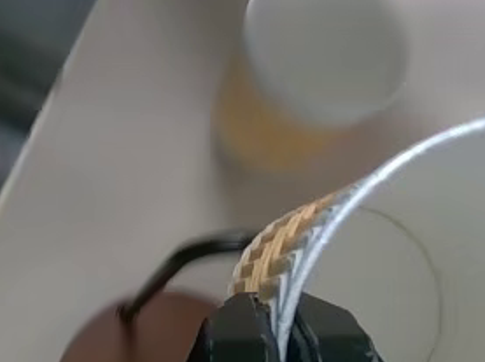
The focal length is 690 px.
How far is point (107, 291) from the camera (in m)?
0.313
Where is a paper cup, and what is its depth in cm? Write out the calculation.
Location: (312, 18)
Edge pixels: (243, 48), (394, 97)
Size in the image = √((394 - 243)² + (97 - 48)²) = 159 px
Real size ≈ 6.5 cm
Distance from the camera = focal length × real size / size in the image = 690 × 6.5 / 159 = 28.2 cm
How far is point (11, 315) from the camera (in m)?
0.299
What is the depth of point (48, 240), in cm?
31.2
